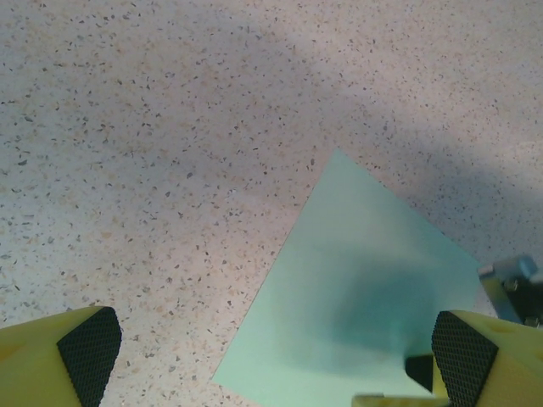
**Question:** For the paper @ (356,289), what's the left/right correction for the gripper? Roughly is fine.
**Answer:** right: 6 cm

**Question:** The paper @ (356,289): how far in front of the fingers, along the direction the hand points? Roughly is fine.
**Answer:** 13 cm

